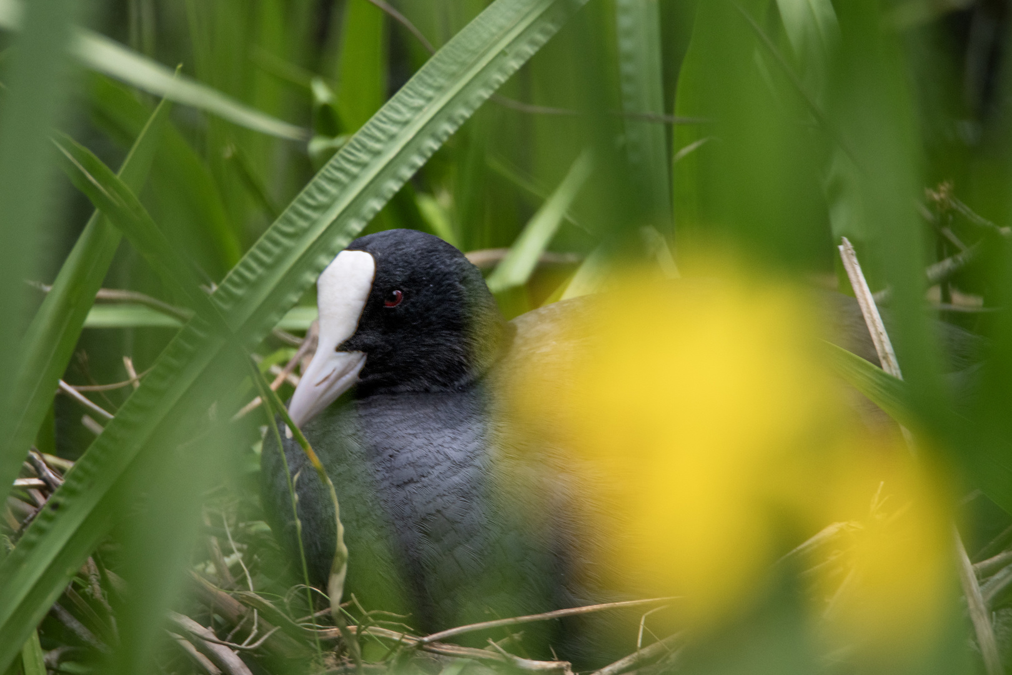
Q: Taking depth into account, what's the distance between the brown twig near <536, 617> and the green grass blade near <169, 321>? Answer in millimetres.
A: about 176 mm
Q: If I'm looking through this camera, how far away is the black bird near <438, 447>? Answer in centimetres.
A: about 35 cm
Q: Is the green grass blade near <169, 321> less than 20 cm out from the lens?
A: no
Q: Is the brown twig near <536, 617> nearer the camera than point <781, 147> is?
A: no
